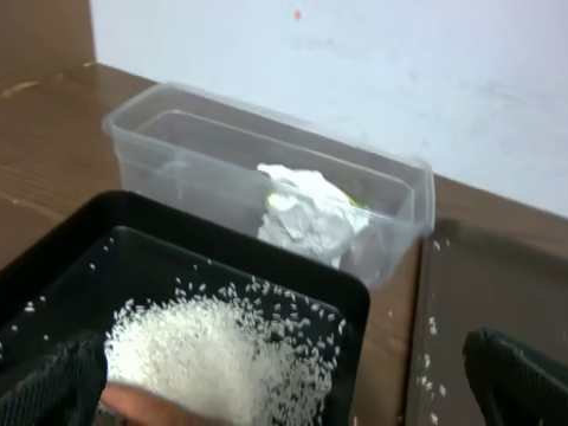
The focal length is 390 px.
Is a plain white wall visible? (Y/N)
Y
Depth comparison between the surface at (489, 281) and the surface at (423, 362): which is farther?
surface at (489, 281)
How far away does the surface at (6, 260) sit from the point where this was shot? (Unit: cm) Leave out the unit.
33.3
